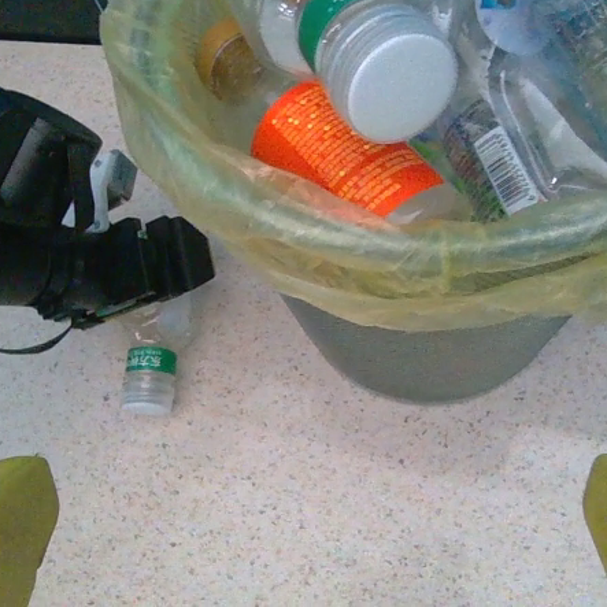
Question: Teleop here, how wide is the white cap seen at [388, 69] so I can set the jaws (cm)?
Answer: Maybe 4.2 centimeters.

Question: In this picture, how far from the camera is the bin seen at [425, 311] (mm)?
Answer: Roughly 184 millimeters from the viewpoint.

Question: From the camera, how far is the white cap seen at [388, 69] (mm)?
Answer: 162 millimeters or so.

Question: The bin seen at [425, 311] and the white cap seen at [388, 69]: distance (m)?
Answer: Roughly 0.079 meters.

